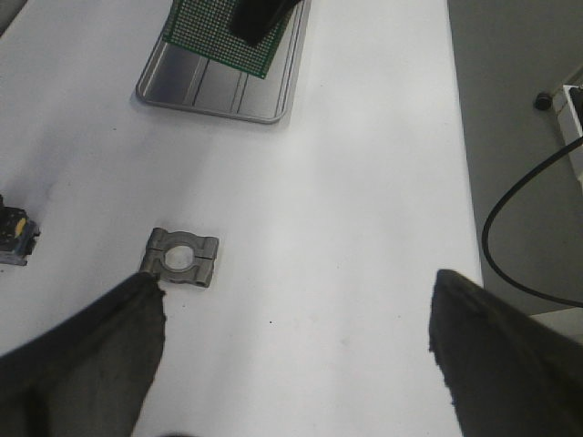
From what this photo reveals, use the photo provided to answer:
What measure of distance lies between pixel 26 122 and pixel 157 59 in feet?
0.452

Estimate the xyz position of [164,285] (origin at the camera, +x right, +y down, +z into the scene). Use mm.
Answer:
(-97, 66, 339)

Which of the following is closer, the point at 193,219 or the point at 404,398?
the point at 404,398

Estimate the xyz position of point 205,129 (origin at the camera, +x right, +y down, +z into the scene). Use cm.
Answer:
(-8.3, -6.6, 42.7)

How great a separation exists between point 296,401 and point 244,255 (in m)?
0.114

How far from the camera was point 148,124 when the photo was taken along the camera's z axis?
424 millimetres

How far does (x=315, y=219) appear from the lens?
0.383 m

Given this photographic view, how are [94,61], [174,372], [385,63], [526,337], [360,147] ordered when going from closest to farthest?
1. [526,337]
2. [174,372]
3. [360,147]
4. [94,61]
5. [385,63]

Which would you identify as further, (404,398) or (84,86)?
(84,86)

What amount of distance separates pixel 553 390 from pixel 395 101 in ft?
1.401

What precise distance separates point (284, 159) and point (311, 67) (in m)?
0.132

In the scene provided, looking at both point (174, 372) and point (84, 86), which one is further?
point (84, 86)

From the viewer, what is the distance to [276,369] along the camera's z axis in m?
0.315

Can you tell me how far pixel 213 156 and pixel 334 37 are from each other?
0.718ft

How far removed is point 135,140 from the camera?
1.353ft

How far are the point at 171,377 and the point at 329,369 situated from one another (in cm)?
10.9

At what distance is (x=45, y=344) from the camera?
0.075m

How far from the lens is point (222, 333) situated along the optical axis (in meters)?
0.325

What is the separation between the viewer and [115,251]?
35.1 cm

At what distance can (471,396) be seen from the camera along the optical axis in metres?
0.093

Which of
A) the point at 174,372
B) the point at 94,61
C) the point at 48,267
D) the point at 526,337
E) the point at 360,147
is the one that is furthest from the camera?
the point at 94,61

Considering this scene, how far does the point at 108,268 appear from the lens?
1.127 ft

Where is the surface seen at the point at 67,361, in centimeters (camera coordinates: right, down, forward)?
(-3.6, 2.6, 7.1)
